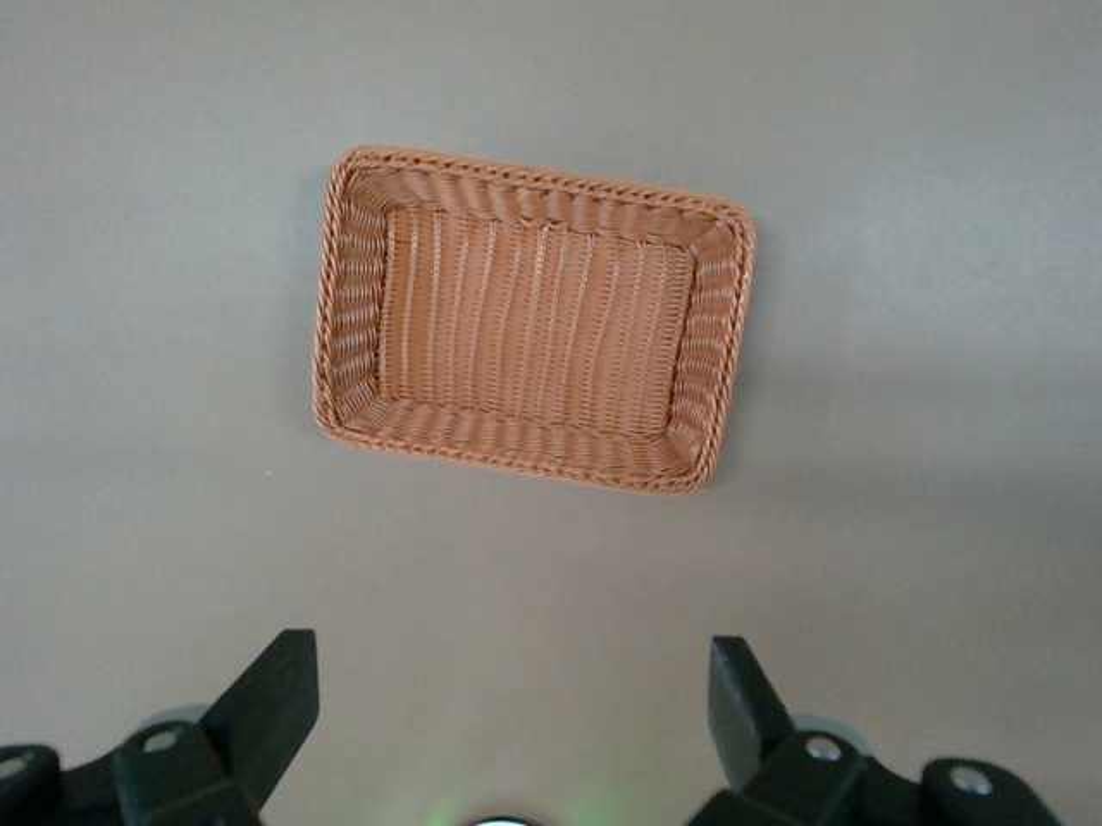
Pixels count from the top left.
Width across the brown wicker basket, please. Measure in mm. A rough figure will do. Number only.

243

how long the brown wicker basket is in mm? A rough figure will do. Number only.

344

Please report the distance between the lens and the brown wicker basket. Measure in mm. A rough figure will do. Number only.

602

